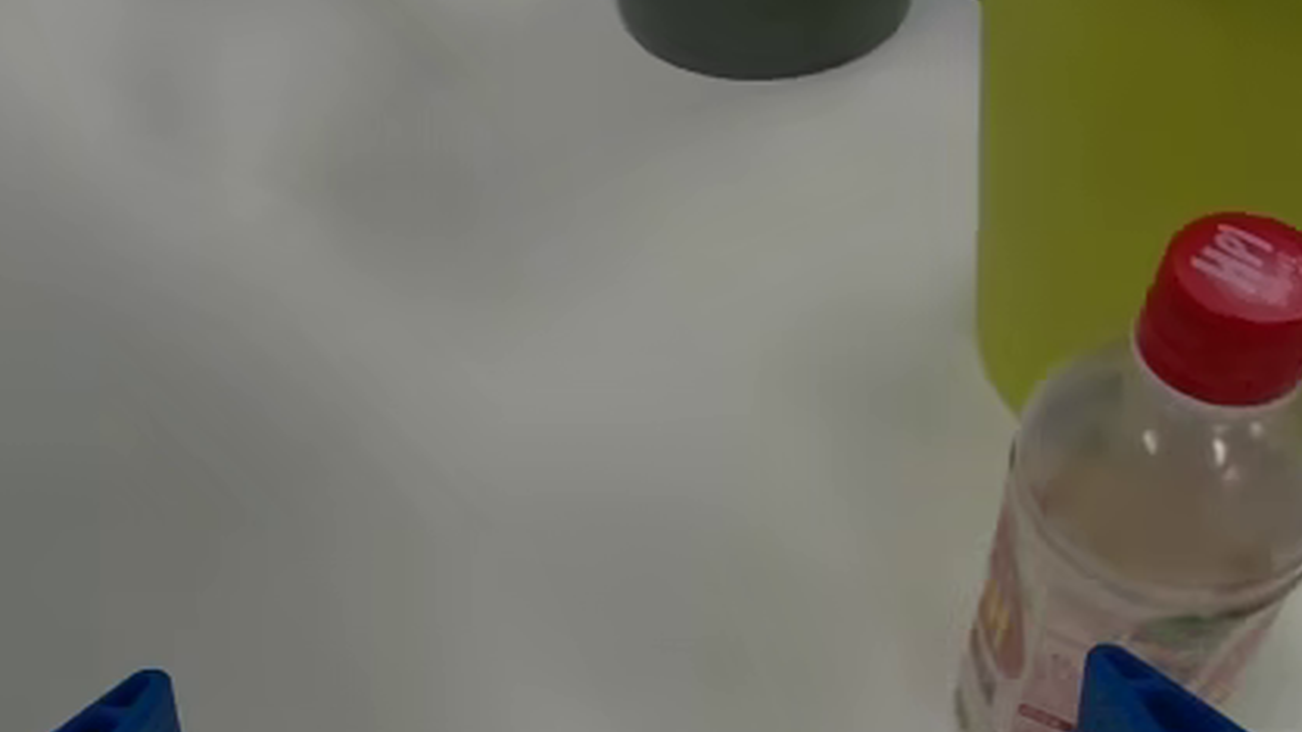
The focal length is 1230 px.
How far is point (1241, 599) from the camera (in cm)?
24.9
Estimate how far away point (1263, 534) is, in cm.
24.1
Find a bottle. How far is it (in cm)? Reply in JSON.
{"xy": [1178, 493], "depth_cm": 24.1}
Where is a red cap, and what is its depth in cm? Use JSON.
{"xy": [1222, 306], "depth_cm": 21.6}
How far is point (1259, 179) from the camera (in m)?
0.305
